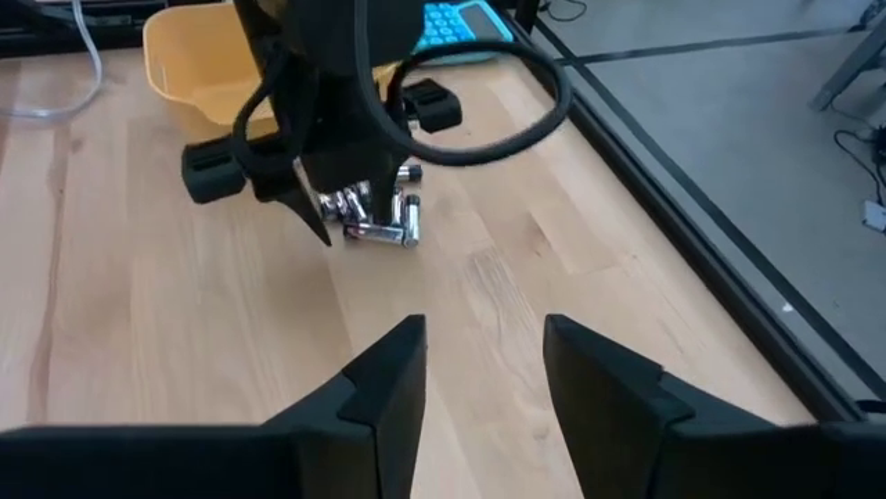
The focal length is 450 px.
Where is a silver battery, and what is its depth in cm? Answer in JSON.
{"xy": [357, 230], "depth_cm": 35.8}
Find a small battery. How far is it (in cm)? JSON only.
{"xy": [398, 215], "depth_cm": 36.8}
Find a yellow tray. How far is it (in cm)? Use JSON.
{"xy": [198, 56], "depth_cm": 41.0}
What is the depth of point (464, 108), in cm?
47.1
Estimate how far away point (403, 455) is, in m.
0.078
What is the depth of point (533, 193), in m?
0.412
